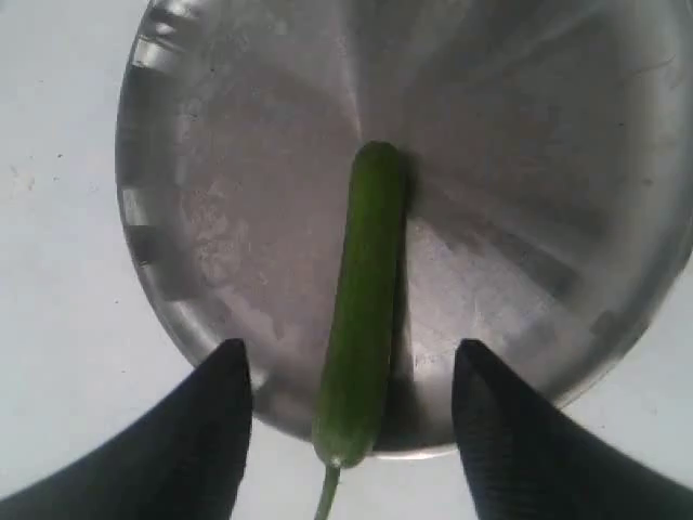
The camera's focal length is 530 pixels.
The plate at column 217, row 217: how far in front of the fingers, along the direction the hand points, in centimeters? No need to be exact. Something like 15 cm.
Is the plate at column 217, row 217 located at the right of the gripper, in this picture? no
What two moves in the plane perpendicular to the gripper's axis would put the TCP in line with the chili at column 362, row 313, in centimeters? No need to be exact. It's 1 cm to the right and 3 cm down in the gripper's frame.
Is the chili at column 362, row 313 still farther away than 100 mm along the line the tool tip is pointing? no
